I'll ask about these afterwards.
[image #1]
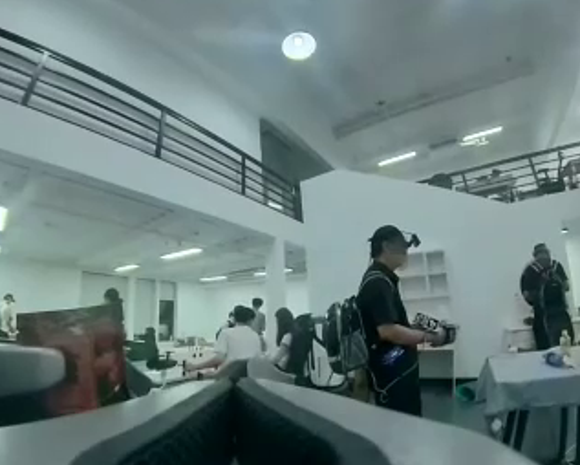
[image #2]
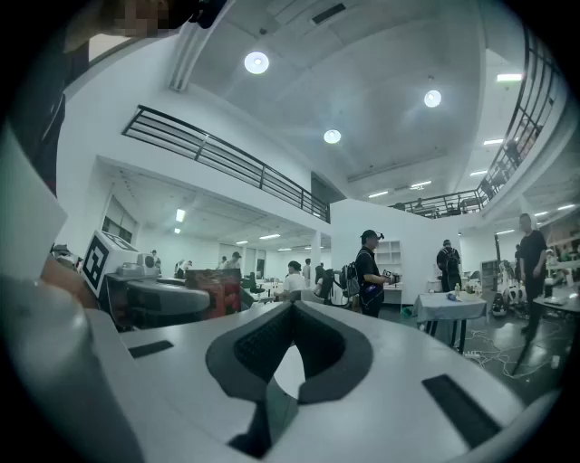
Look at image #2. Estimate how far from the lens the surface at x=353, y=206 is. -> 495 cm
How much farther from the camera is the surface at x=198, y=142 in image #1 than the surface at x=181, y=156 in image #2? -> 177 cm
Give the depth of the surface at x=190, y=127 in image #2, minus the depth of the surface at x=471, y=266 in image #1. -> -170 cm
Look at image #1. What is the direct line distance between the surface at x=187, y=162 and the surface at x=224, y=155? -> 69 cm
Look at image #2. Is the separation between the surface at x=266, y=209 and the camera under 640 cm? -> Yes
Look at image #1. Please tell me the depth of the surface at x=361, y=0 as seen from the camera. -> 454 cm
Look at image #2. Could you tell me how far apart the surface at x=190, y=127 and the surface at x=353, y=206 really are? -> 568 cm
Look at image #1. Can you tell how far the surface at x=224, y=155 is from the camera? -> 431 cm
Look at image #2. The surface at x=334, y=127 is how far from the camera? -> 441 cm
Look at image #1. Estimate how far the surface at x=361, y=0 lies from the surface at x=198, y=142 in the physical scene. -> 425 cm
